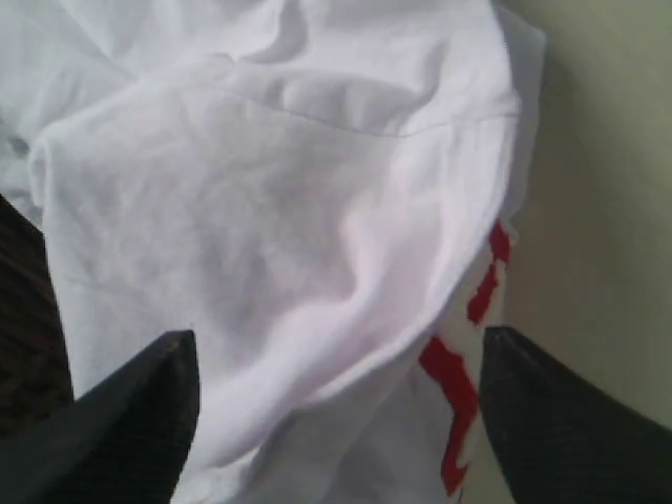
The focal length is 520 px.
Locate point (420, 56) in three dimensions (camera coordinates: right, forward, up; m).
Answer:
(0.032, 0.193, 0.064)

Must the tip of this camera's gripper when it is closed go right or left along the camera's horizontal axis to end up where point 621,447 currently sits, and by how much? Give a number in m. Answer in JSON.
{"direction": "right", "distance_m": 0.037}

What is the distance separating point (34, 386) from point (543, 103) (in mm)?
273

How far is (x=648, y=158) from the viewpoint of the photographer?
0.181 meters

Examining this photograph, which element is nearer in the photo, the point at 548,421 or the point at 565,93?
the point at 548,421

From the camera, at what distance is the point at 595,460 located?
72 millimetres

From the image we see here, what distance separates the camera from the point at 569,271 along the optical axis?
21.3cm

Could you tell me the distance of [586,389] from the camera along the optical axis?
3.43 inches

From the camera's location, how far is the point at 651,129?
0.176 m

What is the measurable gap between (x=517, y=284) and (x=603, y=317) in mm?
36

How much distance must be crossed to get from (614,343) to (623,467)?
17.7 cm

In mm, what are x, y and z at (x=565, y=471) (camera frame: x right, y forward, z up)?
(36, 81, -38)

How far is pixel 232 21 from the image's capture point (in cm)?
21.6

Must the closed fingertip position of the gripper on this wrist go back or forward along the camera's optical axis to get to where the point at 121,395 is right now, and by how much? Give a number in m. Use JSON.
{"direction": "back", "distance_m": 0.032}

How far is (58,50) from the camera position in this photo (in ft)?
0.808

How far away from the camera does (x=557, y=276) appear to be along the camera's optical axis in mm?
216

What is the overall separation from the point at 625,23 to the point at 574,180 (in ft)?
0.181

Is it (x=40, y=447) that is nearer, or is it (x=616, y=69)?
(x=40, y=447)

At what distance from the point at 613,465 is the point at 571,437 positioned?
0.012 metres

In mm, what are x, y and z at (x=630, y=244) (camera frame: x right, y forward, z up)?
(113, 199, -6)

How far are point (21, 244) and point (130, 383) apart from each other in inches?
10.06

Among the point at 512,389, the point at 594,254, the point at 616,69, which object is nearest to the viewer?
the point at 512,389

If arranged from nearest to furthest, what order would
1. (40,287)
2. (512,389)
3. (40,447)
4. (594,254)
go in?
(40,447), (512,389), (594,254), (40,287)

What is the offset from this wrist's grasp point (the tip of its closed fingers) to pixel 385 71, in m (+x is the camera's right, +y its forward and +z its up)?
(0.018, 0.080, 0.092)

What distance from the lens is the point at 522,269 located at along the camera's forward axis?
22.1cm

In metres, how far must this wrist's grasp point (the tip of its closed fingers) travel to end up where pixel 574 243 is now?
0.130
